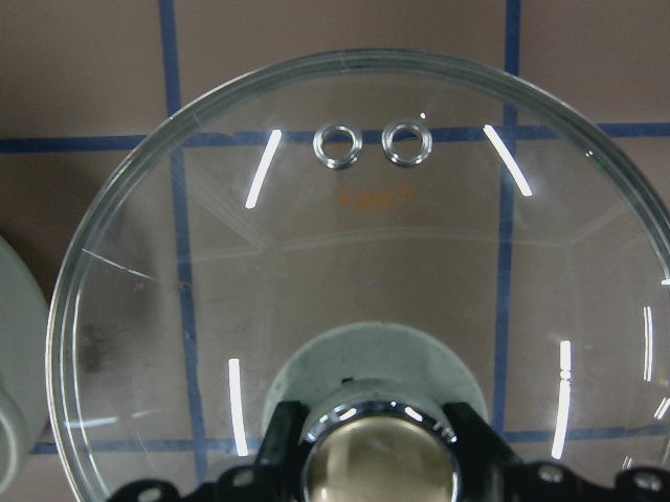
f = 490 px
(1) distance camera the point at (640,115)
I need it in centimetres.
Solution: 34.0 cm.
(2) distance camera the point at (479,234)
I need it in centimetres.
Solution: 35.5 cm.
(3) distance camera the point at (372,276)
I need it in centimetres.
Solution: 35.2 cm.
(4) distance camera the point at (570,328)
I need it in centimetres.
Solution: 35.1 cm.
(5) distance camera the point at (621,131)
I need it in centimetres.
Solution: 34.3 cm.
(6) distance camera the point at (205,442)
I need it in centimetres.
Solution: 37.1 cm.
